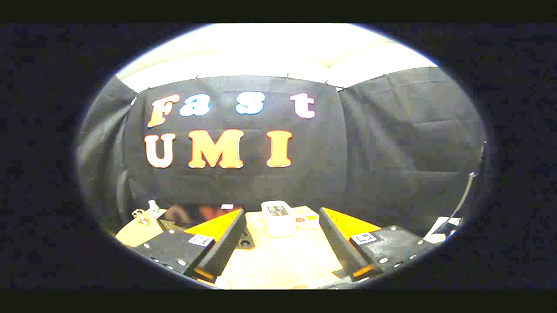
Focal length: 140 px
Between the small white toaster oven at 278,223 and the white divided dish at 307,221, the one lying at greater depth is the white divided dish.
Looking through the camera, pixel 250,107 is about 88.9 cm away.
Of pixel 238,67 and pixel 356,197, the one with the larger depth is pixel 238,67.
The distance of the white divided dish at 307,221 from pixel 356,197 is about 53.5 cm.
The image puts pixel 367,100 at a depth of 88.5 cm.
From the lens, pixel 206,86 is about 80.2 cm away.
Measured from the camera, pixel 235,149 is 86.0 cm away.
